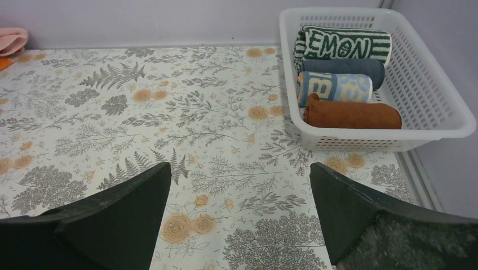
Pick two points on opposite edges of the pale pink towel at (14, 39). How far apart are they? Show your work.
True size ≈ 6.3 cm
Edge pixels: (14, 28), (14, 53)
Size in the image = 53 - 28 = 25 px
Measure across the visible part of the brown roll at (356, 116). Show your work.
True size ≈ 15.0 cm
Edge pixels: (306, 108), (401, 123)
Size in the image = sqrt((401 - 306)^2 + (123 - 108)^2) = 96 px
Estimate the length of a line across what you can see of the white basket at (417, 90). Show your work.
True size ≈ 26.2 cm
Edge pixels: (285, 79), (448, 79)
Size in the image = 448 - 285 = 163 px
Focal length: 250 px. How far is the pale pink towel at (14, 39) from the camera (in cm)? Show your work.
Distance from the camera = focal length * true size / size in the image = 250 * 6.3 / 25 = 63.0 cm
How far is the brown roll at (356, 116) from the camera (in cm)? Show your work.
Distance from the camera = focal length * true size / size in the image = 250 * 15.0 / 96 = 39.1 cm
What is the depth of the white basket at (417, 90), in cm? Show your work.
Distance from the camera = focal length * true size / size in the image = 250 * 26.2 / 163 = 40.2 cm
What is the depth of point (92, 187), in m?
0.418
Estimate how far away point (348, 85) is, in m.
0.440
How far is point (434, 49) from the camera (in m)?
0.439
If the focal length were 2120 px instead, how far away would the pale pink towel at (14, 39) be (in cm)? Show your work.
Distance from the camera = focal length * true size / size in the image = 2120 * 6.3 / 25 = 534.2 cm
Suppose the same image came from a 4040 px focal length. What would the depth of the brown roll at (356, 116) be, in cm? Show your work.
Distance from the camera = focal length * true size / size in the image = 4040 * 15.0 / 96 = 631.2 cm
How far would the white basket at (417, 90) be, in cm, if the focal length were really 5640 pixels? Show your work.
Distance from the camera = focal length * true size / size in the image = 5640 * 26.2 / 163 = 906.6 cm
